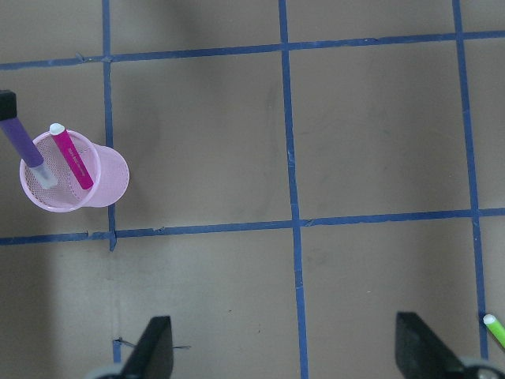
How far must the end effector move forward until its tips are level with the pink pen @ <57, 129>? The pink pen @ <57, 129>: 220 millimeters.
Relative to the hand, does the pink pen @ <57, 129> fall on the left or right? I'm going with left.
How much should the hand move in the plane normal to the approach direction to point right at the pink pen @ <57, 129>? Shift 211 millimeters to the left and 94 millimeters up.
